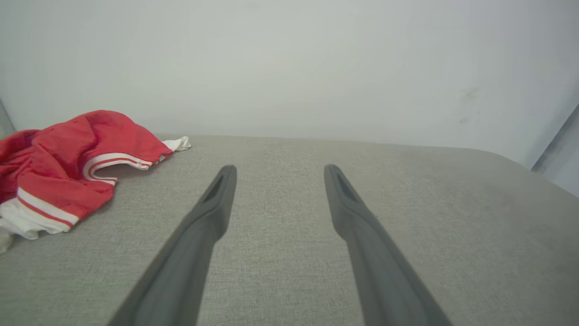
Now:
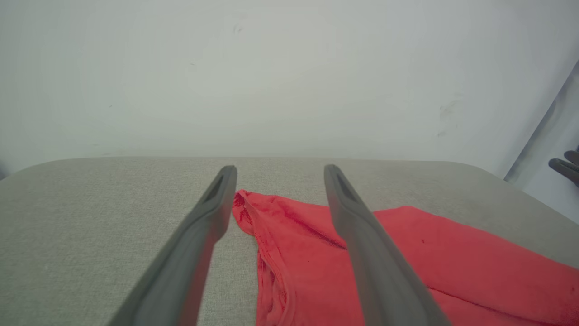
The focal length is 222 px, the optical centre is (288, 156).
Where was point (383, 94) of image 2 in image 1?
[402, 76]
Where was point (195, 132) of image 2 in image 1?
[208, 113]
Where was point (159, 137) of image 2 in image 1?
[173, 118]
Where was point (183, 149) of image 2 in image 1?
[196, 130]
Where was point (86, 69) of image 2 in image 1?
[102, 48]
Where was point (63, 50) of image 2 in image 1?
[80, 29]
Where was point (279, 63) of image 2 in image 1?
[292, 41]
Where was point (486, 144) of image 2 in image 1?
[512, 133]
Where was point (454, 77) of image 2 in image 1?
[480, 59]
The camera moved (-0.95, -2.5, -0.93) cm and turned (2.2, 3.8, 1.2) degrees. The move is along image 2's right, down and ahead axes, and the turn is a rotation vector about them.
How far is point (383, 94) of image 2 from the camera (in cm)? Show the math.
Match in image 1: (402, 76)
Lens distortion: small
Corrected for the turn = (402, 76) rotated by (-2.2, -3.8, -1.2) degrees = (381, 86)
Disparity in y = 86 − 94 = -8 px, too small to triangulate
Depth ≈ 68.3 cm
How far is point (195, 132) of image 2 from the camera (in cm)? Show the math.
Match in image 1: (208, 113)
Lens distortion: small
Corrected for the turn = (208, 113) rotated by (-2.2, -3.8, -1.2) degrees = (191, 123)
Disparity in y = 123 − 132 = -9 px, too small to triangulate
Depth ≈ 62.2 cm
